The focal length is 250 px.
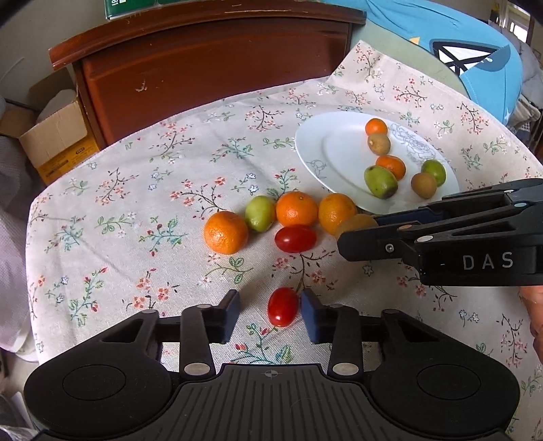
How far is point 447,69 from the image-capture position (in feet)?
0.85

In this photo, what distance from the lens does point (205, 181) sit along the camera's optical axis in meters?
0.24

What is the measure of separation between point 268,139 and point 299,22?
212 mm

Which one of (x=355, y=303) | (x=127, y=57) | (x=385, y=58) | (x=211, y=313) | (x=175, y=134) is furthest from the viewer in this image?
(x=385, y=58)

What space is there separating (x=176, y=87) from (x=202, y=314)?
0.952 feet

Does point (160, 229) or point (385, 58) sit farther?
point (385, 58)

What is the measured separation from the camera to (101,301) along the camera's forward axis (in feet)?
0.52

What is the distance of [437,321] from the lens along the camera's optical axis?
0.508 ft

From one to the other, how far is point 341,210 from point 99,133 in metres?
0.30

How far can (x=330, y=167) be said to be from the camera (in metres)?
0.24

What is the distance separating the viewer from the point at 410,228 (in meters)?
0.11

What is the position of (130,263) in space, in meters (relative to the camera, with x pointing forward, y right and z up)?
(0.180, -0.114, -0.023)

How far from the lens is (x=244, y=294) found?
0.17 meters

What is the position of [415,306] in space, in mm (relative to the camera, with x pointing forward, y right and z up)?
(164, 108, -55)

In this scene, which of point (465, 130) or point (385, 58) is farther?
point (385, 58)

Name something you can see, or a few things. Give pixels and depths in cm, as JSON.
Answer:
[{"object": "tablecloth", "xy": [135, 189], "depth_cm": 23.0}, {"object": "cherry tomato", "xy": [282, 307], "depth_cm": 15.1}]

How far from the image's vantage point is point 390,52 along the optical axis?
322 millimetres

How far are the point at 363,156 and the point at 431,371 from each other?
25.8 cm
